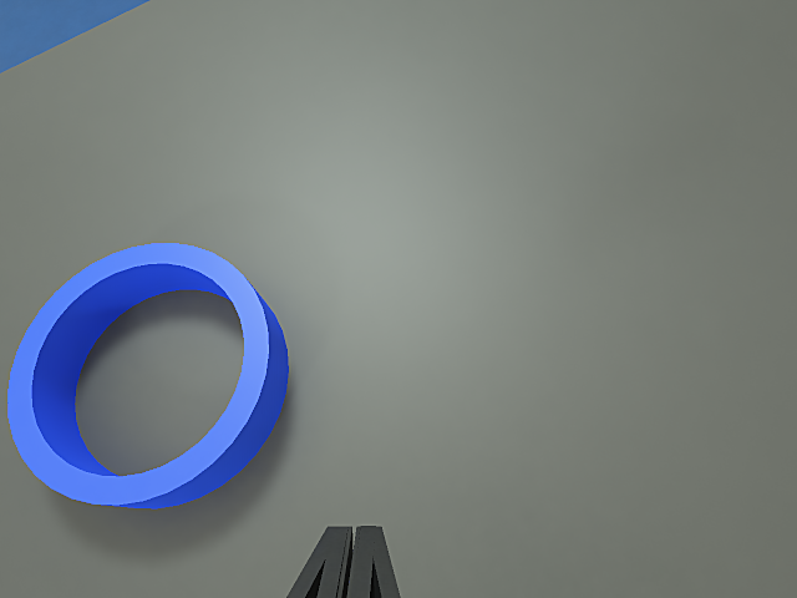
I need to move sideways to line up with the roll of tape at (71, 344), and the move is 4.6 inches to the left.
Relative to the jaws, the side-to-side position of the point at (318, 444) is 0.8 inches to the left.
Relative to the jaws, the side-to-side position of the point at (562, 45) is 3.2 inches to the right.
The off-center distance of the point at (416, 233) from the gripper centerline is 0.6 inches to the right.
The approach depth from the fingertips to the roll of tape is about 4.4 inches.
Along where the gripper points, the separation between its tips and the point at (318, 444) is 3.6 inches.
